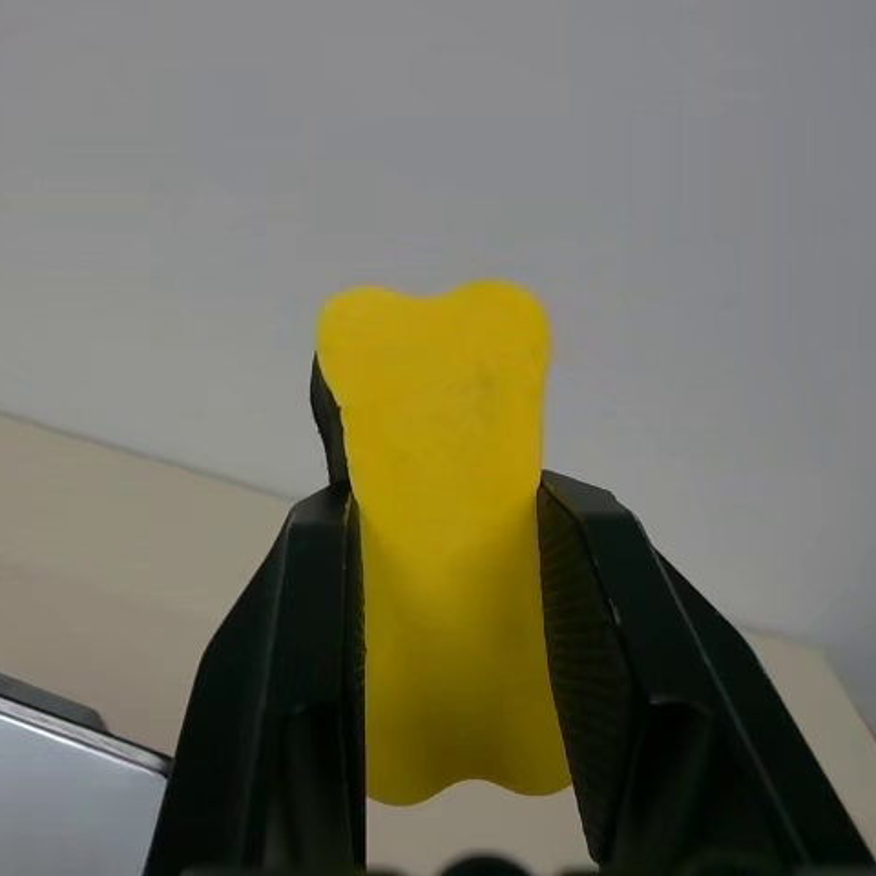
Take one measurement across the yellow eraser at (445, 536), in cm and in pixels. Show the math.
Actual size ≈ 6.4 cm
Endpoints: (431, 297), (460, 780)
Size in pixels = √((460 − 431)² + (780 − 297)²) = 484 px
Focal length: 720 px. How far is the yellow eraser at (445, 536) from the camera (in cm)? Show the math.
Depth = focal length × actual size / size in pixels = 720 × 6.4 / 484 = 9.5 cm
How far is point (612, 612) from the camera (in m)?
0.067
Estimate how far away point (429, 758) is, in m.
0.094
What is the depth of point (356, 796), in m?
0.067
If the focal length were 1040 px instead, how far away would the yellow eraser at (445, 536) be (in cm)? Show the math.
Depth = focal length × actual size / size in pixels = 1040 × 6.4 / 484 = 13.8 cm
